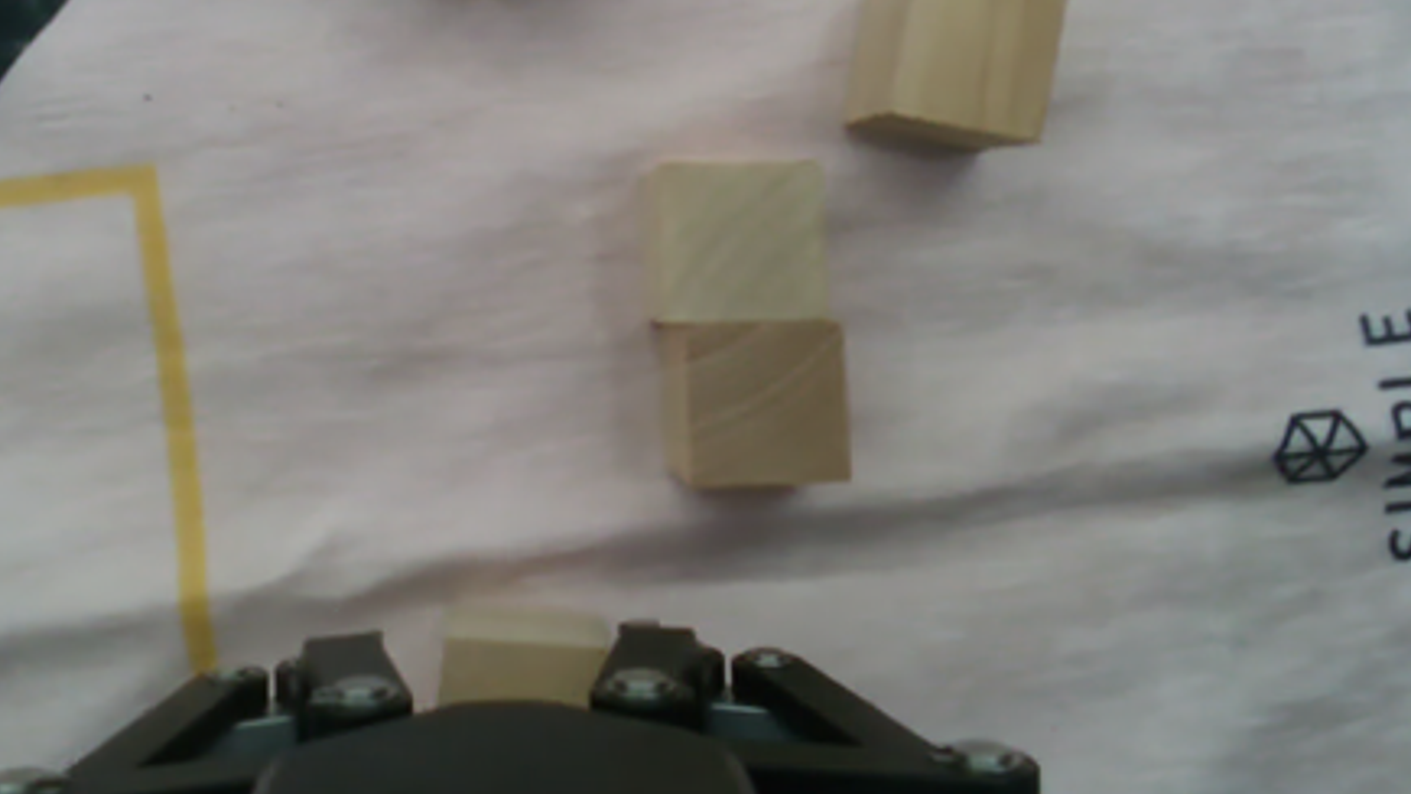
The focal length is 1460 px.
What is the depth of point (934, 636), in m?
0.30
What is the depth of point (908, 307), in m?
0.30
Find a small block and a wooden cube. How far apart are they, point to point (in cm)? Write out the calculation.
Small block: pixel (528, 652), depth ≈ 27.0 cm
Wooden cube: pixel (752, 372), depth ≈ 27.0 cm
Difference in the image plane ≈ 6.6 cm
Depth difference = 27.0 − 27.0 = 0.0 cm
Distance = √(difference in the image plane² + depth difference²) = √(6.6² + 0.0²) = 6.6 cm
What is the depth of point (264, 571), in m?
0.29
